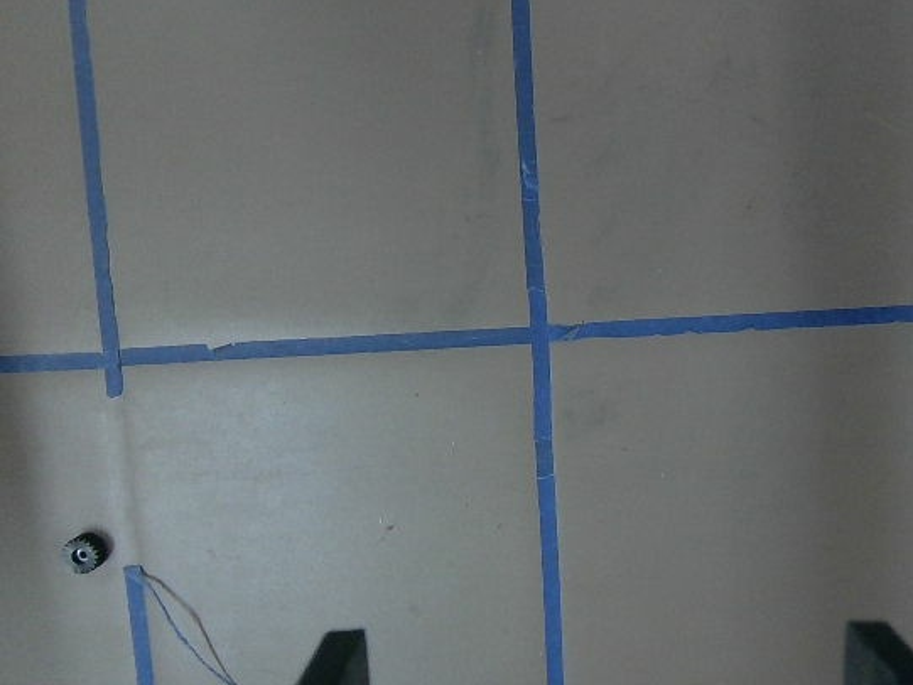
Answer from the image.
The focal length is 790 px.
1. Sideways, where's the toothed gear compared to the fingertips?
Left by 27.5 cm.
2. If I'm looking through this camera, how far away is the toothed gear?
Approx. 45.2 cm.
